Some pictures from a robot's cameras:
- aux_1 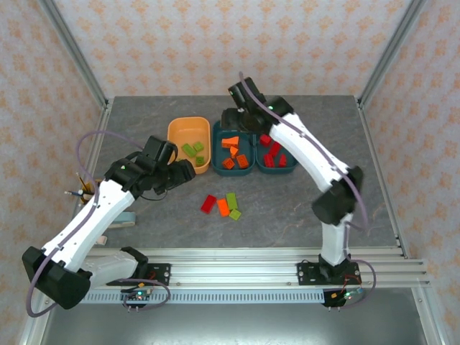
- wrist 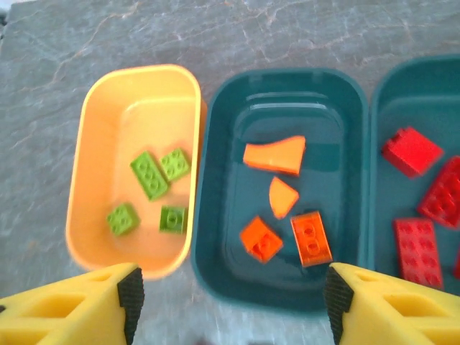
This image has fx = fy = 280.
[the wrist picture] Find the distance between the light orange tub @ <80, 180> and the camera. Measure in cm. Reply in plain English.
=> About 34.9 centimetres from the camera.
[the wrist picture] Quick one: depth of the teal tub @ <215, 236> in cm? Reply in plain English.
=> Maybe 33.1 centimetres.
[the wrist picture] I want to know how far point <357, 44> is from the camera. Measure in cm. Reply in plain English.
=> Its depth is about 34.7 centimetres.
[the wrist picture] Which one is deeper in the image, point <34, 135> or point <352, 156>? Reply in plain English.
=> Point <34, 135> is deeper.
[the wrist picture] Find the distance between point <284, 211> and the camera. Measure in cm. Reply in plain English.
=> About 30.1 centimetres.
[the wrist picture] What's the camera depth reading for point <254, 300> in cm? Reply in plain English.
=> Maybe 27.3 centimetres.
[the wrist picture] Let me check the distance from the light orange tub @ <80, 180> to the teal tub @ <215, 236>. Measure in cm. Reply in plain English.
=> Close to 18.4 centimetres.
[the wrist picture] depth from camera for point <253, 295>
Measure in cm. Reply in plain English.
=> Roughly 28.8 centimetres.
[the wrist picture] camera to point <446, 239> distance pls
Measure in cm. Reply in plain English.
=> Approximately 28.4 centimetres.
